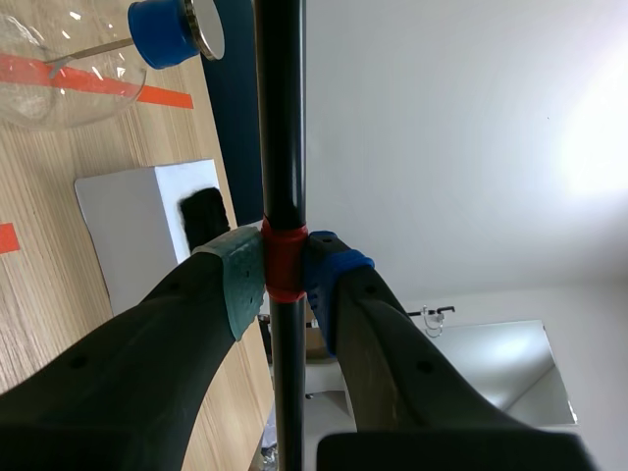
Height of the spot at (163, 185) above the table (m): 0.077
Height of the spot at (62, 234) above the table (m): 0.000
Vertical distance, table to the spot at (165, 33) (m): 0.130
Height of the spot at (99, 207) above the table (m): 0.018
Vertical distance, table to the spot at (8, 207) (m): 0.000
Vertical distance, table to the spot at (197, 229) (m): 0.081
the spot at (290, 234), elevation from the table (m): 0.224
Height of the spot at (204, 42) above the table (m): 0.149
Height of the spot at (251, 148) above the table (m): 0.024
